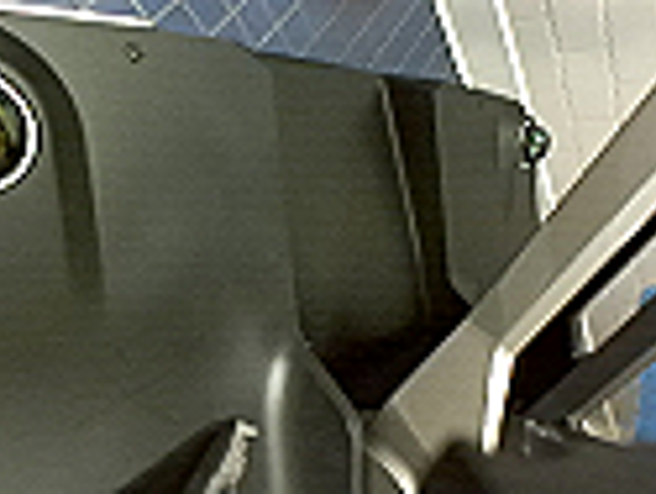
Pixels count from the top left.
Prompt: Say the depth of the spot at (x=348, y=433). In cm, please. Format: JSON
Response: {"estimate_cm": 28.1}

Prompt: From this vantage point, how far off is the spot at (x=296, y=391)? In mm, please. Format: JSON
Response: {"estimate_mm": 288}

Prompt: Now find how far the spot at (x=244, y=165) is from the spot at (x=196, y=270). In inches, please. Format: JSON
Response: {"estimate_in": 2.8}

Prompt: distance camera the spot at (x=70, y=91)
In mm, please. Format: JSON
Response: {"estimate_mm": 213}

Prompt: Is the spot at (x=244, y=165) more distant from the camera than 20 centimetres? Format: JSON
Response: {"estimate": true}

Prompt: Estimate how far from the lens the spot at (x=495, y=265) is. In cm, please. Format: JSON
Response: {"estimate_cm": 51.5}

